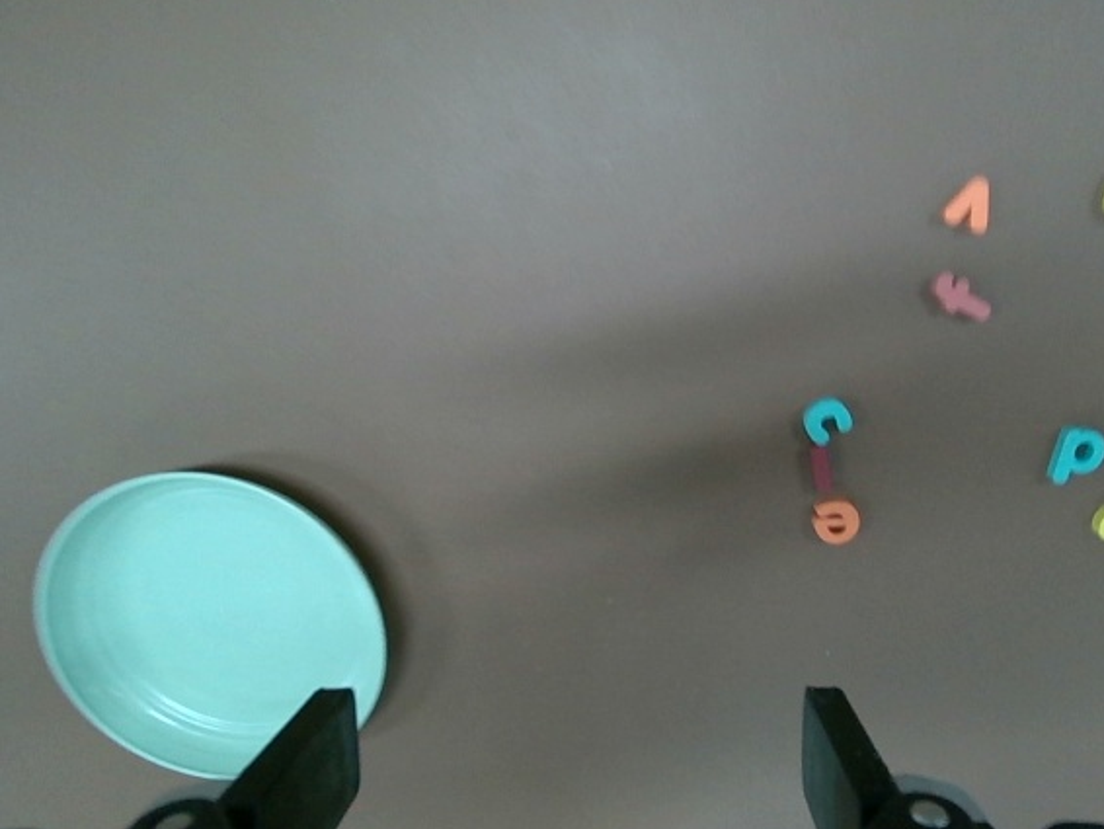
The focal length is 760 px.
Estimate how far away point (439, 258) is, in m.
0.393
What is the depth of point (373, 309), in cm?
40.1
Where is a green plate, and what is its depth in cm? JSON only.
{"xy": [201, 603], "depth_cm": 44.5}
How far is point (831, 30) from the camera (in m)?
0.361
